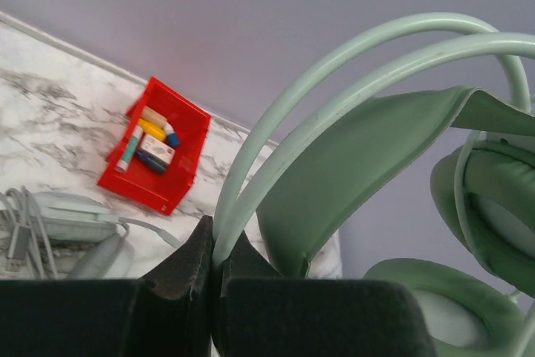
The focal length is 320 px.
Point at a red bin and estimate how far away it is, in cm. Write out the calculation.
Pixel: (157, 190)
Opposite edges: (136, 200), (183, 97)
Span in the image = √((183 - 136)² + (200 - 97)²) = 113 px
True span ≈ 18.2 cm
Distance = focal length · true span / span in the image = 320 · 18.2 / 113 = 51.5 cm
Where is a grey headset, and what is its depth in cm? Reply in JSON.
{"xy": [50, 217], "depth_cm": 35.1}
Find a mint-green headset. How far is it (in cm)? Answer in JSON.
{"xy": [369, 133], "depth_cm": 10.6}
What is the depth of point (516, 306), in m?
0.200
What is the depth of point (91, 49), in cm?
52.4
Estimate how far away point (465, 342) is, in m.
0.184
